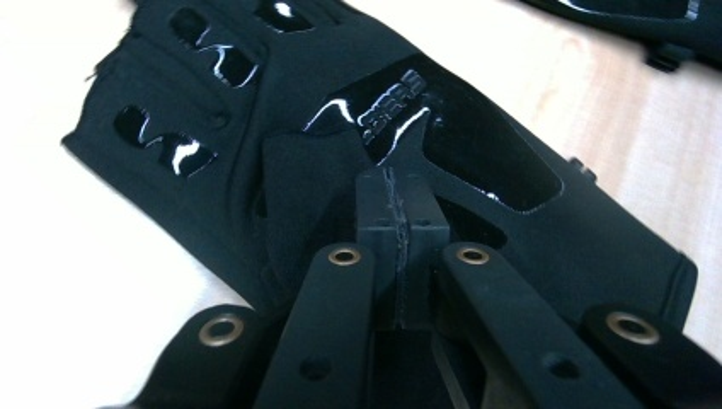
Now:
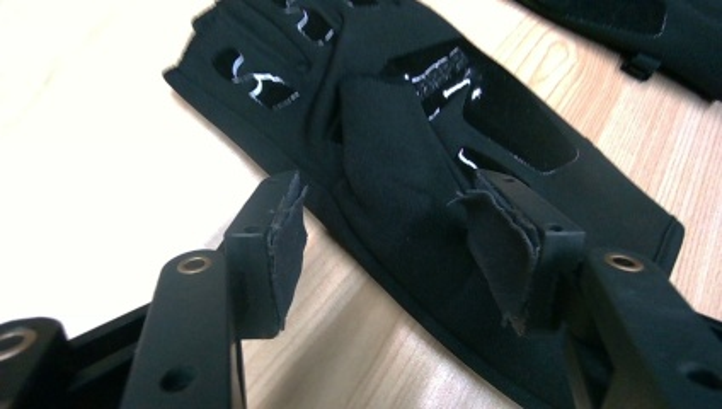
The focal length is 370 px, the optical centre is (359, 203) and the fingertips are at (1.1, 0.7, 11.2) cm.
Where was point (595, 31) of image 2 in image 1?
[609, 23]
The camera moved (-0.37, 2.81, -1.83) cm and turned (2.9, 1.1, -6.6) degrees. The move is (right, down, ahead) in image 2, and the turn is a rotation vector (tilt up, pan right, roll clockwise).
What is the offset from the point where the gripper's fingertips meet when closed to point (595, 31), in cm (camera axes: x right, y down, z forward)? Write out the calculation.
In image 1: (609, 23)
Lens distortion: small
Corrected for the turn = (609, 23) rotated by (-2.9, -1.1, 6.6) degrees = (611, 76)
Disparity in y = 76 − 31 = 45 px
Pixels from centre = 76 − 203 = -127 px
Depth = (focal length × move down − pixels from centre × move ahead) ÷ disparity = (370 × 2.81 − (-127) × (-1.83)) ÷ 45 = (1039.7 − 232.41) ÷ 45 = 807.29 ÷ 45 = 17.9 cm
Right of the camera ≈ 11.5 cm
Down from the camera ≈ -8.5 cm
From the fingertips = (right, down, depth) − fingertips = (11.5, -8.5, 17.9) − (1.1, 0.7, 11.2) = (10.4, -9.2, 6.7) cm
Would closing now pinch that exact spot? no
